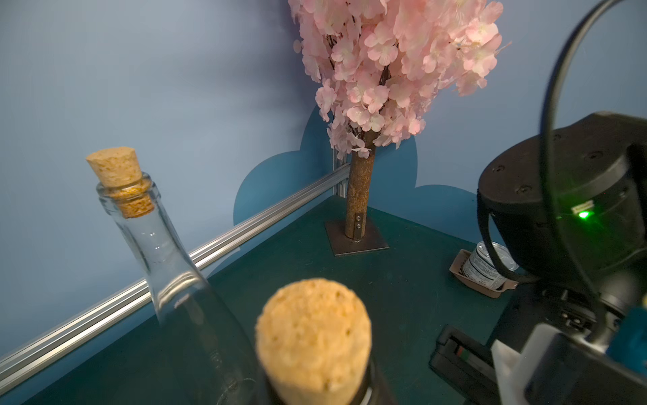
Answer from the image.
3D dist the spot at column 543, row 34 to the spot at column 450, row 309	51 cm
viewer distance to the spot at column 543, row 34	42 cm
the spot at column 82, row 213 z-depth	33 cm
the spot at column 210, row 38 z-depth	38 cm
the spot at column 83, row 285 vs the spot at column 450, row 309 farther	The spot at column 450, row 309
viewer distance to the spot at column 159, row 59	34 cm
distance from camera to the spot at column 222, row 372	21 cm
